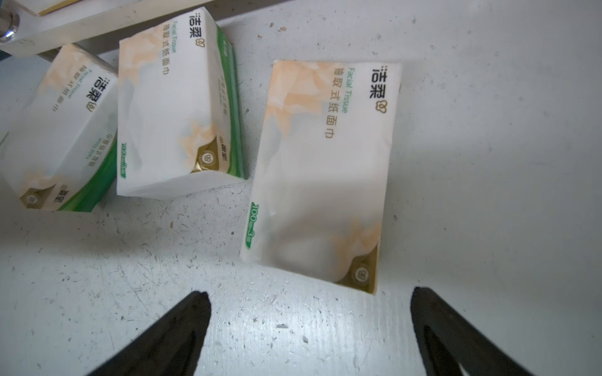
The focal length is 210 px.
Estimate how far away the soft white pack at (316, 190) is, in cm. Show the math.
Real size ≈ 13.5 cm
Endpoints: (306, 276), (333, 62)
Apparent size = √((333 - 306)² + (276 - 62)²) = 216 px
Distance = focal length · real size / apparent size = 210 · 13.5 / 216 = 13.1 cm
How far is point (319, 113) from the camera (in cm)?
14.5
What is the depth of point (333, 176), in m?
0.136
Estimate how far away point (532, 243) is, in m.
0.153
